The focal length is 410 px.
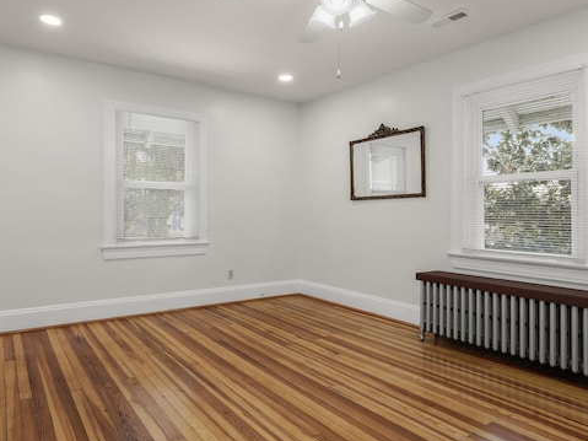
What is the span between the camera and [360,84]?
491cm

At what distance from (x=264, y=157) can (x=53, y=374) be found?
3515 millimetres

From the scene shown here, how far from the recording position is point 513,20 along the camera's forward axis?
10.8ft

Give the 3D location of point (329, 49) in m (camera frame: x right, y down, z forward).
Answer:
(0.34, -1.62, 3.89)

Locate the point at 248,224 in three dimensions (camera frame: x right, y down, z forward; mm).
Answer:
(-598, 45, 5403)

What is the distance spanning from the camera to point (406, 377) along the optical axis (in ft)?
9.60

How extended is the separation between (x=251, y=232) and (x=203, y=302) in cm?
108

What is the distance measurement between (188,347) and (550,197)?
10.5 feet

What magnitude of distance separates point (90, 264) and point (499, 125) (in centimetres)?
417

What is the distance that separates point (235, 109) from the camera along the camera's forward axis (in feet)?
17.3

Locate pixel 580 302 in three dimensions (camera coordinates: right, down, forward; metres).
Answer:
(1.88, 0.54, 2.78)

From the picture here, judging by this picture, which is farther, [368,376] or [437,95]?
[437,95]

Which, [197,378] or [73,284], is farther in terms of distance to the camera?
[73,284]

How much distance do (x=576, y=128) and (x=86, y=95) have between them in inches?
175

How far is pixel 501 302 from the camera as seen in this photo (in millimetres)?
3275

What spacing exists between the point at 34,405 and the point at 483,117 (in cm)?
407

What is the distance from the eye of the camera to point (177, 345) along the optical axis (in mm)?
3547

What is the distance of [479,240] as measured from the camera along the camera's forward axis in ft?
12.5

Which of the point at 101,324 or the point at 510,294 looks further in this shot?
the point at 101,324

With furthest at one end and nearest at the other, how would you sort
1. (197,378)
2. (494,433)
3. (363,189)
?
(363,189) → (197,378) → (494,433)

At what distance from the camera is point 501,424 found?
7.51 ft

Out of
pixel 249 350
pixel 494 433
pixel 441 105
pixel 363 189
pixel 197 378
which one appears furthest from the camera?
pixel 363 189

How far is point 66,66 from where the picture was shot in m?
4.08
